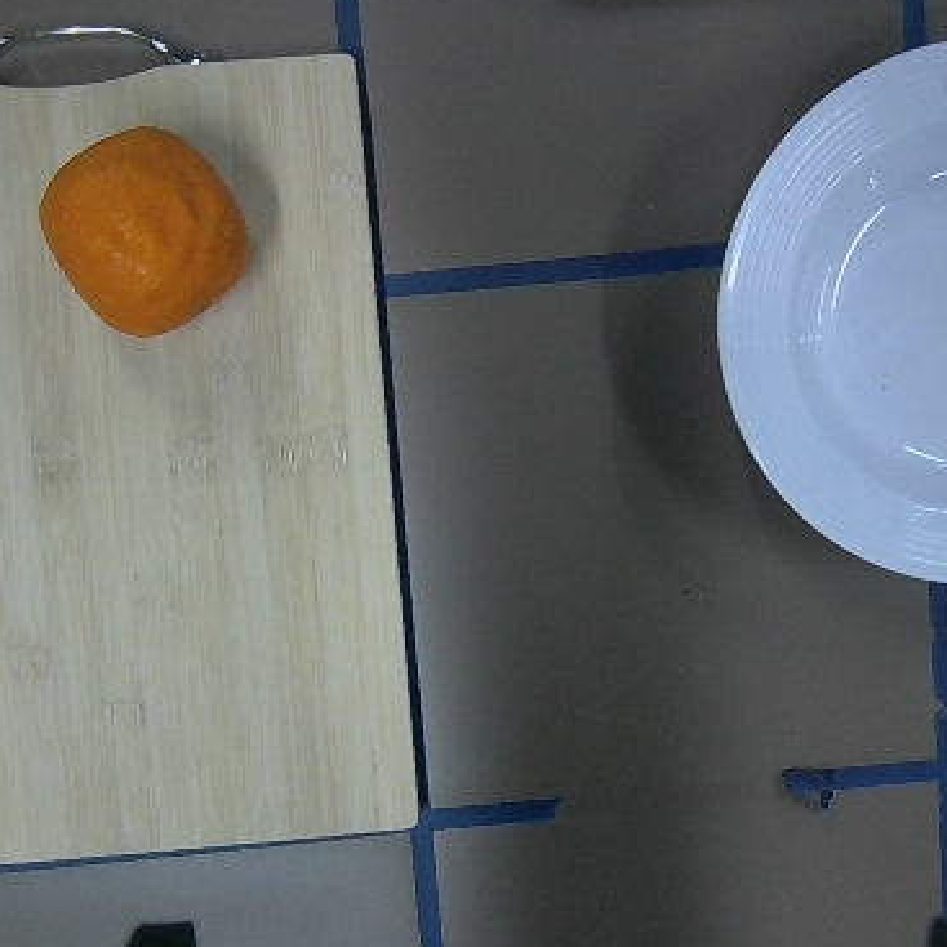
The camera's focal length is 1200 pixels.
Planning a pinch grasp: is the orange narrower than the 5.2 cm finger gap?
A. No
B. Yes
A
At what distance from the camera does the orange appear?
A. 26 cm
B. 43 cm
B
